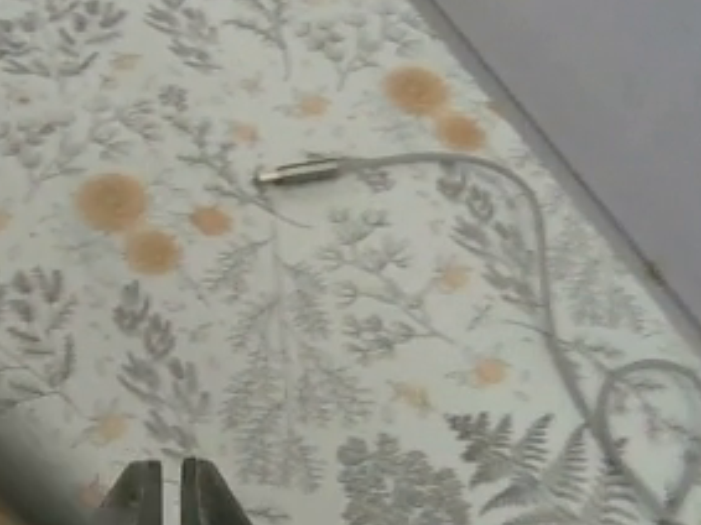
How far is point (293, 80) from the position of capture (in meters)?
0.605

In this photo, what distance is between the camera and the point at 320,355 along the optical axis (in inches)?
19.55

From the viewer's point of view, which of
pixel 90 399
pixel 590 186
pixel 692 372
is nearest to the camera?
pixel 90 399

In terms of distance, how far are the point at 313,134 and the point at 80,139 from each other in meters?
0.135

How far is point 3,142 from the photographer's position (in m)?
0.539

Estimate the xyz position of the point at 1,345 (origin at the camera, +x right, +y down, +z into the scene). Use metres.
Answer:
(-0.173, 0.040, 0.464)

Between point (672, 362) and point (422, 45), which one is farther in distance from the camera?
point (422, 45)

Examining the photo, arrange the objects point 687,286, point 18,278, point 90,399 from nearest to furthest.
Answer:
point 90,399
point 18,278
point 687,286

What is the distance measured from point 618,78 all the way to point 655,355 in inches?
6.14

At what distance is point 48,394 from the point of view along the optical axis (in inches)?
17.84

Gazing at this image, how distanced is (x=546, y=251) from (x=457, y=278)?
0.186 ft

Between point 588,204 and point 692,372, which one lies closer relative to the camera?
point 692,372

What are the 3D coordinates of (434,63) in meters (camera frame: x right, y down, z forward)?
(0.049, -0.122, 0.635)

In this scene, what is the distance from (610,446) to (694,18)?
0.709ft

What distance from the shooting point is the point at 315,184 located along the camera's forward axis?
1.842ft

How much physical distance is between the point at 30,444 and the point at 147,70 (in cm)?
25.5

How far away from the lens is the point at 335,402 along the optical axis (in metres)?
0.483

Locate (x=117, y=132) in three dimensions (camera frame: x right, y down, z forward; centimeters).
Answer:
(-13.4, -7.5, 55.8)

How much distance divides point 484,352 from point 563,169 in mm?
150

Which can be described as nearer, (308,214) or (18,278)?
(18,278)

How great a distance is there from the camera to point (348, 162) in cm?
57.3

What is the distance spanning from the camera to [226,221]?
1.755 ft

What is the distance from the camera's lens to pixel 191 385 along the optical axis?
0.473 m
